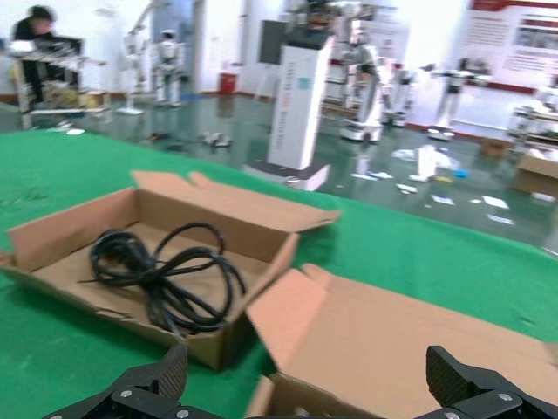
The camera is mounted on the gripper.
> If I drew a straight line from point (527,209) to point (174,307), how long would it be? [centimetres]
399.9 cm.
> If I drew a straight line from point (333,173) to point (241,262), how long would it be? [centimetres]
318.1 cm.
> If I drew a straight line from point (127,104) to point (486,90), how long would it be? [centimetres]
577.1 cm.
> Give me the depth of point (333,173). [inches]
139.2 in.
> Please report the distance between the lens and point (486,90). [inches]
222.1 in.
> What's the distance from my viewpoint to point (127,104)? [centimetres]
512.0 cm.
